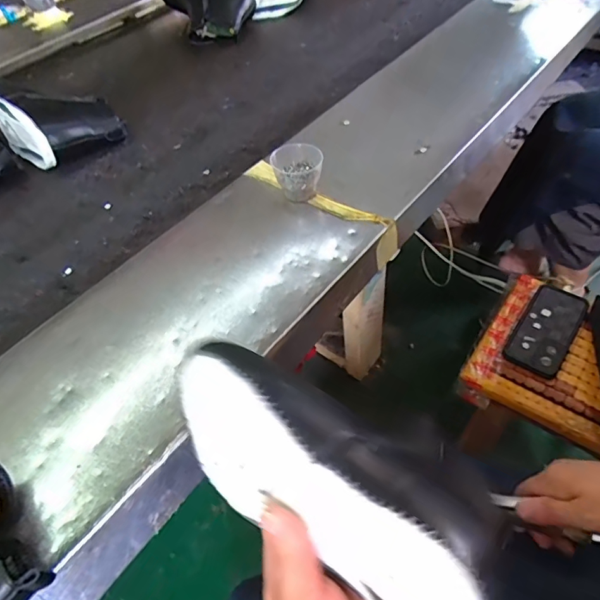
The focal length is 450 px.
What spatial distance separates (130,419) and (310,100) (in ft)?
2.105

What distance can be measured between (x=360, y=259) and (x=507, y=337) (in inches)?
13.50

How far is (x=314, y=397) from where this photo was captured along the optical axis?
310mm

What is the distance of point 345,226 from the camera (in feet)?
1.762

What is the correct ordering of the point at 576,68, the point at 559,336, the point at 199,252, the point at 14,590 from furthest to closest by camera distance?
the point at 576,68
the point at 559,336
the point at 199,252
the point at 14,590

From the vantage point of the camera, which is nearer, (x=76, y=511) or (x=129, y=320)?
(x=76, y=511)

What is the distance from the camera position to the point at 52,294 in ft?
1.887

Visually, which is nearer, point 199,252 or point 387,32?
point 199,252

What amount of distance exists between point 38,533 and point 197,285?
26.4 centimetres

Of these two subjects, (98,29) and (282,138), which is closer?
(282,138)

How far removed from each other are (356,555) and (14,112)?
0.768m

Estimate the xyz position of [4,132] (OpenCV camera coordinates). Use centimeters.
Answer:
(-49.3, -27.9, 77.7)

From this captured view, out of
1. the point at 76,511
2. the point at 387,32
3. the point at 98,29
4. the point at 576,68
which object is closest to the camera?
the point at 76,511

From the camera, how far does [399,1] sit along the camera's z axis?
103.6 cm

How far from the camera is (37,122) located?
699 millimetres

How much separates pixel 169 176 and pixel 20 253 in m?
0.232

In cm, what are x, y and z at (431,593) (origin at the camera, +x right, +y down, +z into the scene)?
(7.3, 16.2, 24.3)

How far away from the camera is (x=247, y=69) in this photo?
2.944ft

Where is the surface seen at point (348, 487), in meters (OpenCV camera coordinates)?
(0.029, 0.111, 0.264)

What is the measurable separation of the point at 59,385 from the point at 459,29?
861 millimetres

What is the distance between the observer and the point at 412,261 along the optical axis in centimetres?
126.6

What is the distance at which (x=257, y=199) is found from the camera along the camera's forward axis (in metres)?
0.590

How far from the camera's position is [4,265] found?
62.1 centimetres
